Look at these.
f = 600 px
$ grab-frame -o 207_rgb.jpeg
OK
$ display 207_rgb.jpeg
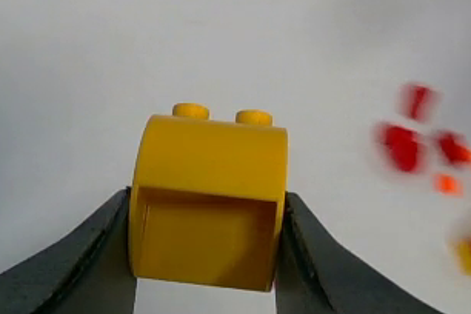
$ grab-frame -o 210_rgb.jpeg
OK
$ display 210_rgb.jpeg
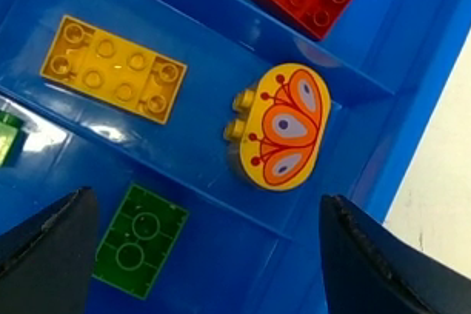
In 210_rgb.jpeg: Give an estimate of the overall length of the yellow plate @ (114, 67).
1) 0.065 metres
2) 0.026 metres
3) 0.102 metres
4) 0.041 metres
1)
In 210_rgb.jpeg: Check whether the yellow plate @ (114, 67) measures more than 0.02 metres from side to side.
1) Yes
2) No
1)
